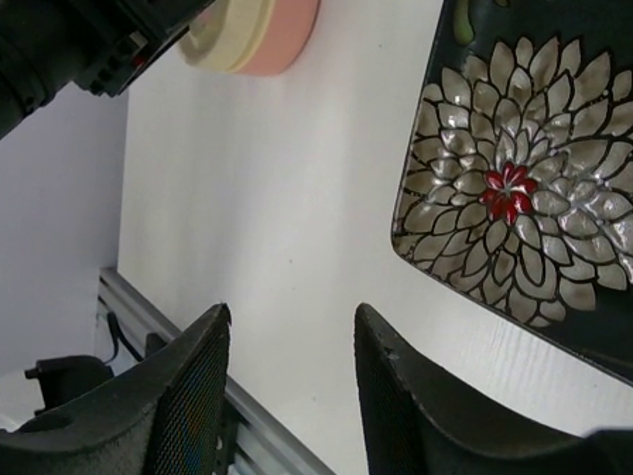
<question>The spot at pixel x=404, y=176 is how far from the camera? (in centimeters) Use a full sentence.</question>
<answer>The range from the camera to the spot at pixel x=404, y=176 is 29.8cm.</answer>
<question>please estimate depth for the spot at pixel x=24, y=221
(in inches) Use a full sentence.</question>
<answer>Relative to the camera, the spot at pixel x=24, y=221 sits at a depth of 28.2in.</answer>
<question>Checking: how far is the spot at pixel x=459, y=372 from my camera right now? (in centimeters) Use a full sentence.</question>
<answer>In camera coordinates, the spot at pixel x=459, y=372 has a depth of 30.6cm.</answer>
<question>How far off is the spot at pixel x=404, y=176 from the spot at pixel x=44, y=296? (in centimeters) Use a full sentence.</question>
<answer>The 3D distance between the spot at pixel x=44, y=296 and the spot at pixel x=404, y=176 comes to 63.4cm.</answer>
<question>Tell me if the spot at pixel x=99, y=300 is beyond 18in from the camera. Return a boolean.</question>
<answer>True</answer>
